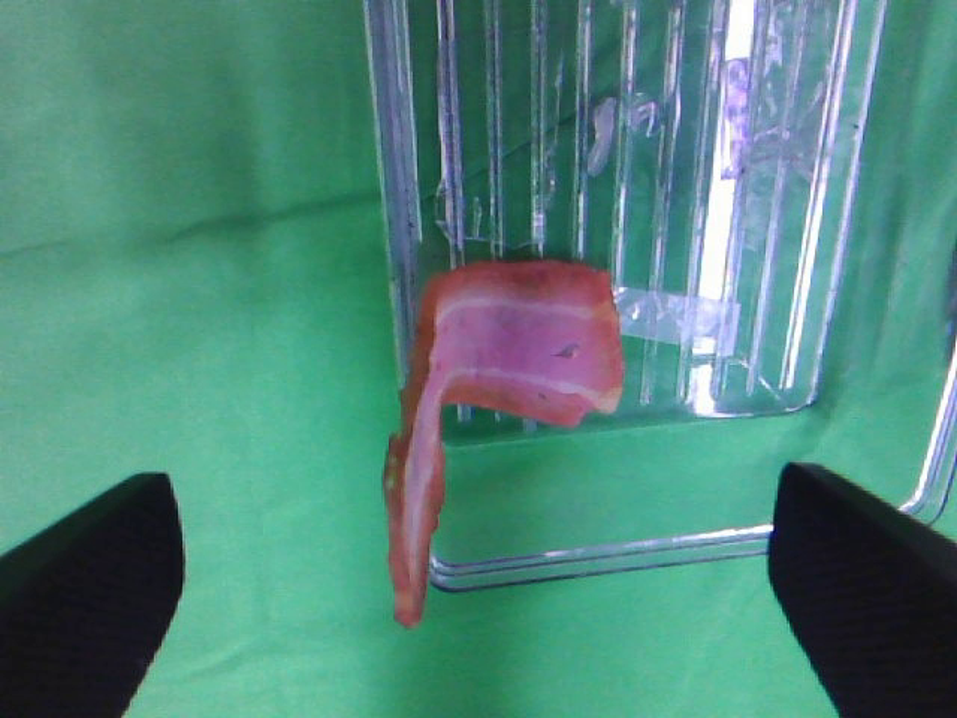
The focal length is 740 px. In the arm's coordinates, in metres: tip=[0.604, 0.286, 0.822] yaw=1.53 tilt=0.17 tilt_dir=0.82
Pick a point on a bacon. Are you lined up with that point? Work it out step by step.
Bacon: at (516, 337)
Spot straight below the gripper: (434, 319)
Error right in the picture ≈ 0.023 m
Error up in the picture ≈ -0.011 m
Picture right, in the arm's axes = (cos(yaw), sin(yaw)) = (cos(1.53), sin(1.53)) = (0.041, 0.999)
Picture up, in the arm's axes = (-sin(yaw), cos(yaw)) = (-0.999, 0.041)
Move = error right × picture right + error up × picture up = 0.023 × (0.041, 0.999) + (-0.011) × (-0.999, 0.041) = (0.012, 0.023) m
Goal = tip + move = (0.604, 0.286) + (0.012, 0.023) = (0.616, 0.309) m
Length of the move = √(0.012² + 0.023²) = 0.026 m
Lined up (within 0.02 m)? 0.026 ≥ 0.02, so no
